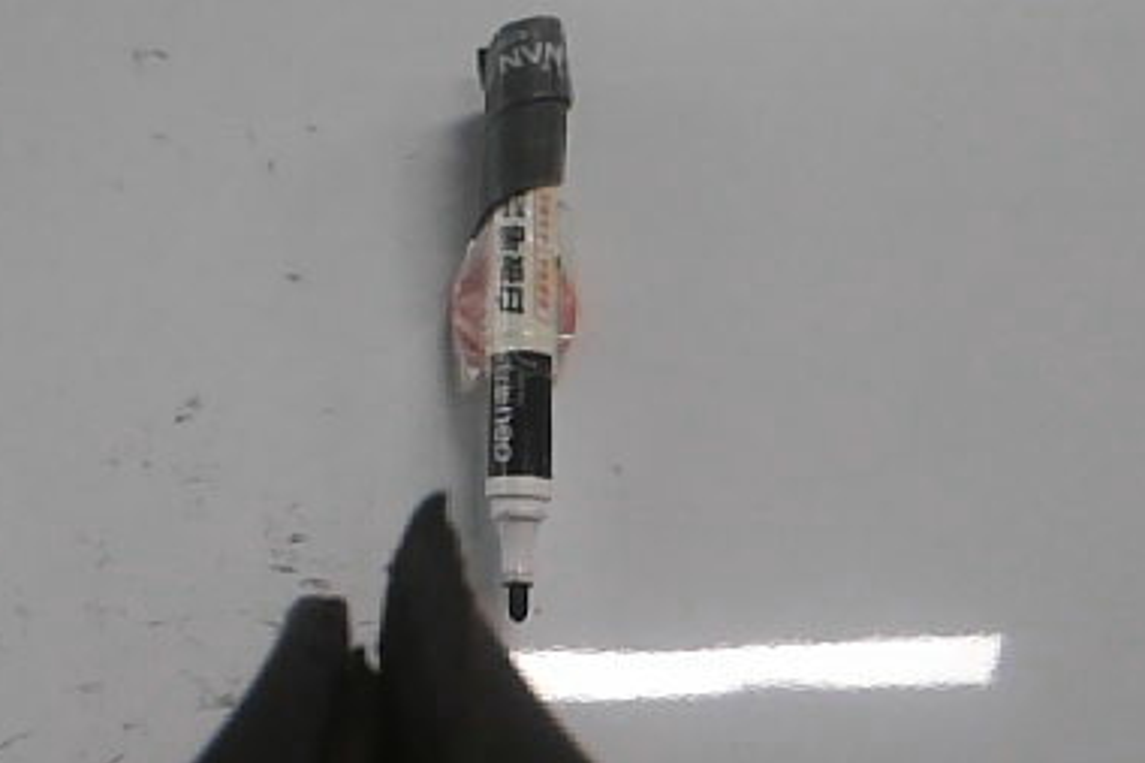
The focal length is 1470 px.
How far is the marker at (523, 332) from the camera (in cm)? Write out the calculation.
Physical size ≈ 13.3 cm
Edges: (519, 22), (527, 607)
Size in pixels = √((527 - 519)² + (607 - 22)²) = 585 px
Distance from the camera = focal length × physical size / size in pixels = 1470 × 13.3 / 585 = 33.4 cm
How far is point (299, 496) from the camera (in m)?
0.343
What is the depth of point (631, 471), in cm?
34.4
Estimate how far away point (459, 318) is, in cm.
34.2
